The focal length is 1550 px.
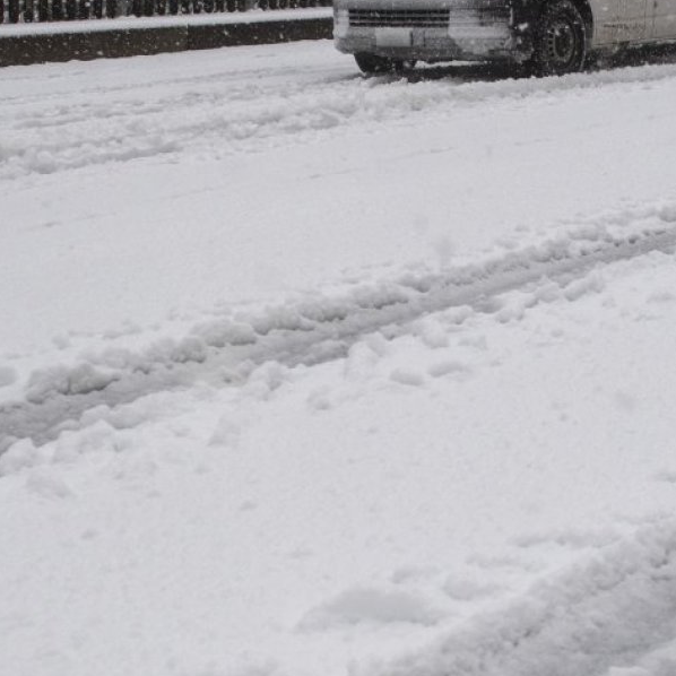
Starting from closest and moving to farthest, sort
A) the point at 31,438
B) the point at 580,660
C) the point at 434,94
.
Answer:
1. the point at 580,660
2. the point at 31,438
3. the point at 434,94

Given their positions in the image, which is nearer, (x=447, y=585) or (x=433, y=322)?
(x=447, y=585)

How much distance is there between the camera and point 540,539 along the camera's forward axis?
11.3 feet

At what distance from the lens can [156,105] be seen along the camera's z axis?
10.9 meters

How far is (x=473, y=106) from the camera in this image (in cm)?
1101

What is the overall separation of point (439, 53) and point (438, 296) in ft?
24.0

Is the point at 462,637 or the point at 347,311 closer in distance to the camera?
the point at 462,637

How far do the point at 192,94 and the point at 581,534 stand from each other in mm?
8578

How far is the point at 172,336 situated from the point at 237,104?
20.0 ft

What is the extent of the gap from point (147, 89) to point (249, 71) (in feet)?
5.40

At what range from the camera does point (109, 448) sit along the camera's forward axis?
162 inches

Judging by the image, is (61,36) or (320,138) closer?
(320,138)

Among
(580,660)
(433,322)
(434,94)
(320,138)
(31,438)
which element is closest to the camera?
(580,660)

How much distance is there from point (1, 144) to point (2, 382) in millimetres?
4443

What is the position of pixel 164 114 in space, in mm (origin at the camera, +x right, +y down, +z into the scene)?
(-1138, -1466, 10350)

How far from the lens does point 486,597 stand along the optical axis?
3134 mm

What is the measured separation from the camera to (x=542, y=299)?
5.67m

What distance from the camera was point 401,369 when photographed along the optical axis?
4.78 meters

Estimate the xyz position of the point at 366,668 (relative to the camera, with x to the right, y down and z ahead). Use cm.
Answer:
(5, 61, 282)

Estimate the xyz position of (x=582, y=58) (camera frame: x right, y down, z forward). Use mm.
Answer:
(2079, -2373, 13204)

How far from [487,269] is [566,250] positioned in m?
0.51

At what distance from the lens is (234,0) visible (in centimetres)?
1923

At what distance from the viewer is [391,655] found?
2.89 meters
